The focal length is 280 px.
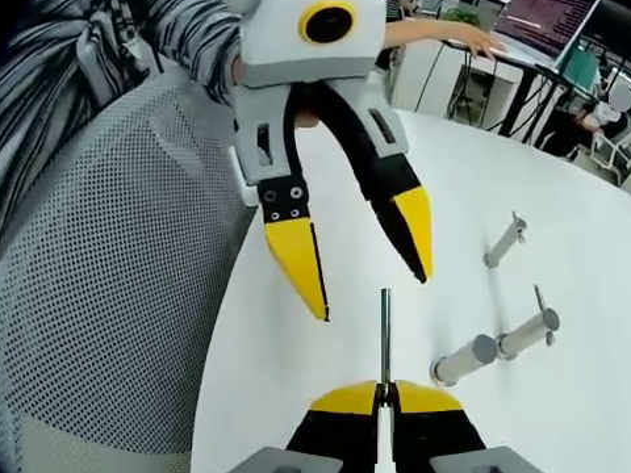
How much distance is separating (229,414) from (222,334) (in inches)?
2.49

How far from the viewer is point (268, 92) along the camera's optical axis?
13.6 centimetres

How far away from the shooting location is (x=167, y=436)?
15.7cm

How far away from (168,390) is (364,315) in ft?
0.580

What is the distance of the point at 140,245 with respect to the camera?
0.600 ft

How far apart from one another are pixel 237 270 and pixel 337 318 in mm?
98

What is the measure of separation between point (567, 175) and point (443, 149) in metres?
0.299

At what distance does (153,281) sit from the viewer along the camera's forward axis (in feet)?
0.627

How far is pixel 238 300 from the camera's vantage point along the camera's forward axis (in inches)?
8.76

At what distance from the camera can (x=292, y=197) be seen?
12.6cm

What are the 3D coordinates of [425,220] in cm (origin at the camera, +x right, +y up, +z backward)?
(5.6, 0.9, -13.4)

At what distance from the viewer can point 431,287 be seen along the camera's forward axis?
22.7 centimetres

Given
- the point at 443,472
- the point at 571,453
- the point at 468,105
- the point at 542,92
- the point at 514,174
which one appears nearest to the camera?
the point at 443,472

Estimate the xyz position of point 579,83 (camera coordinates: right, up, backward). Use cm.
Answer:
(139.1, 94.4, -84.0)

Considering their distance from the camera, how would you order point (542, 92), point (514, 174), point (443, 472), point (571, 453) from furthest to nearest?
point (542, 92) → point (514, 174) → point (571, 453) → point (443, 472)

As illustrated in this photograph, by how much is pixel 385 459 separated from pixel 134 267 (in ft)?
0.735

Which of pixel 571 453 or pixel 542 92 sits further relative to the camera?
pixel 542 92

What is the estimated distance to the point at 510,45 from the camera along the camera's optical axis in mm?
436

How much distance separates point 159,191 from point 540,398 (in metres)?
0.369

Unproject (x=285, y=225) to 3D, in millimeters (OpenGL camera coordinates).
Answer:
(-13, 5, -123)

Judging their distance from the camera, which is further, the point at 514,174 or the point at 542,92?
the point at 542,92

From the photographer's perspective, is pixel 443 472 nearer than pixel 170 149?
Yes

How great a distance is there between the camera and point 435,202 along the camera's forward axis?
0.298 metres
